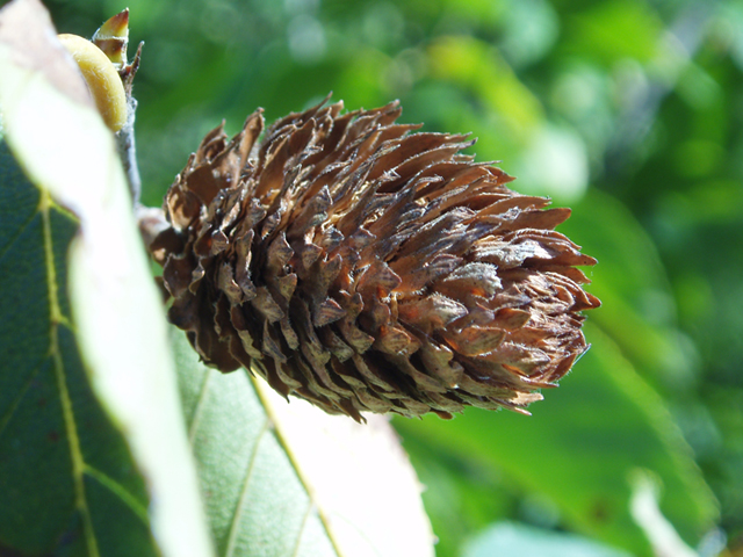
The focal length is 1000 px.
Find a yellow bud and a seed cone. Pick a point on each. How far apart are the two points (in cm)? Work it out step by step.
Yellow bud: at (99, 79), depth: about 5.6 cm
Seed cone: at (369, 266), depth: about 5.8 cm
Offset in the image plane: about 1.8 cm
Depth offset = 5.8 - 5.6 = 0.2 cm
Straight-line distance = sqrt(offset in the image plane^2 + depth offset^2) = sqrt(1.8^2 + 0.2^2) = 1.8 cm
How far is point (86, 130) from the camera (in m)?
0.047
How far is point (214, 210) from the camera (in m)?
0.062
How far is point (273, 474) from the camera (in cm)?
7.0
